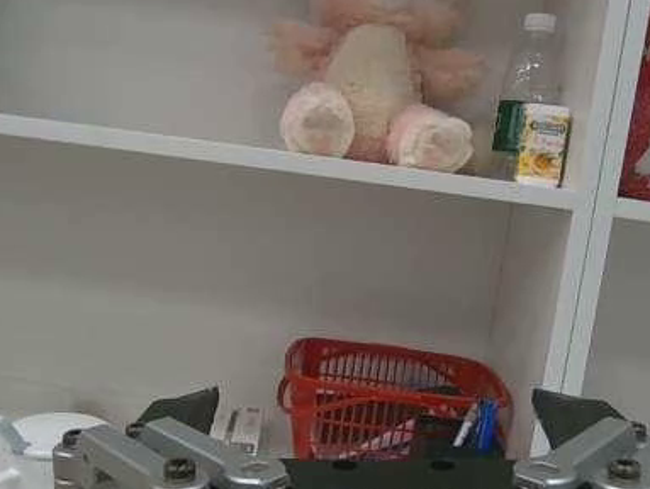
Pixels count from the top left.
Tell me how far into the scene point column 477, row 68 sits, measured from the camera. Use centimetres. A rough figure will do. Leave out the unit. 73
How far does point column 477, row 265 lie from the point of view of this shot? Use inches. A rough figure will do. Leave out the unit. 34
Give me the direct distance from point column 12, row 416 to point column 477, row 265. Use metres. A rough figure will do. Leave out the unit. 0.60
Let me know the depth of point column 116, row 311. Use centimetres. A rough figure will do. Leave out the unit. 89
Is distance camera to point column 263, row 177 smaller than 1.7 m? Yes.
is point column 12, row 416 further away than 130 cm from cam No.
